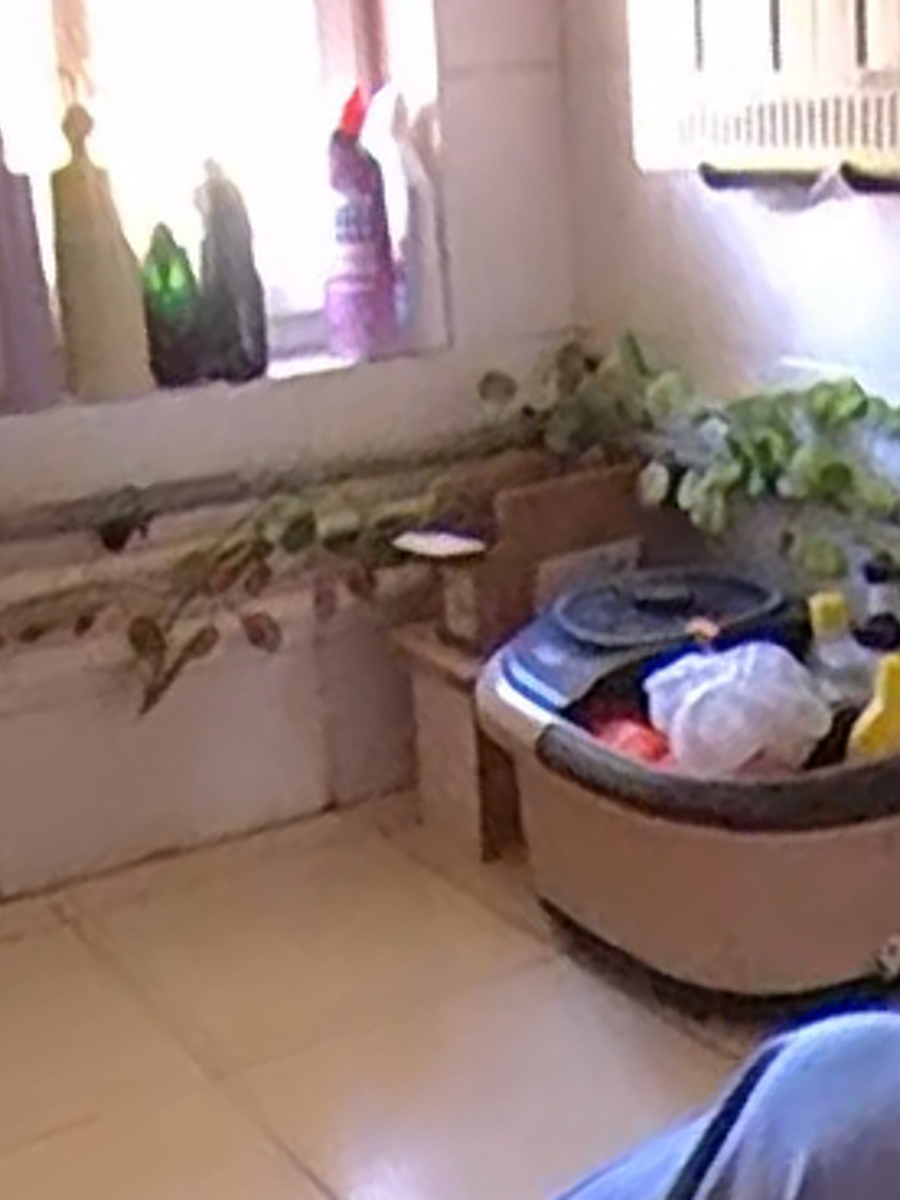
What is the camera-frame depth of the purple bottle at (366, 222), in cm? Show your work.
Edge pixels: (354, 87), (368, 360)
True size parallel to the image plane ≈ 23.7 cm
Apparent size = sqrt((368 - 354)^2 + (360 - 87)^2) = 273 px
Focal length ≈ 1890 px
Distance = focal length * true size / apparent size = 1890 * 23.7 / 273 = 164.1 cm
